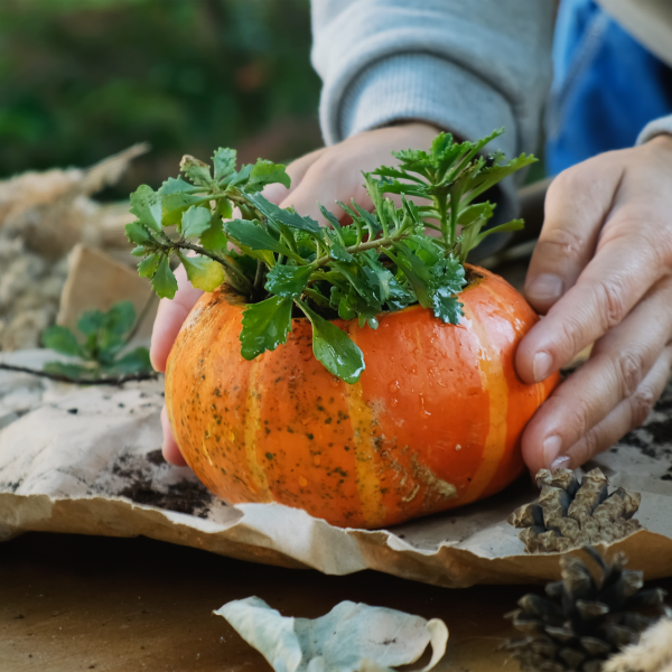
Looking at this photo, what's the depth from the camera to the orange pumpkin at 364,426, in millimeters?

About 395 millimeters.

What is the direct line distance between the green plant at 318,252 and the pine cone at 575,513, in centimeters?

They're about 12.6 centimeters apart.

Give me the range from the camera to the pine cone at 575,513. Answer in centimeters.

Close to 38.2 centimeters.

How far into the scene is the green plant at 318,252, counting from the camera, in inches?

Approximately 14.7 inches.

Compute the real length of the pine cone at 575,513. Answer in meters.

About 0.045 meters.

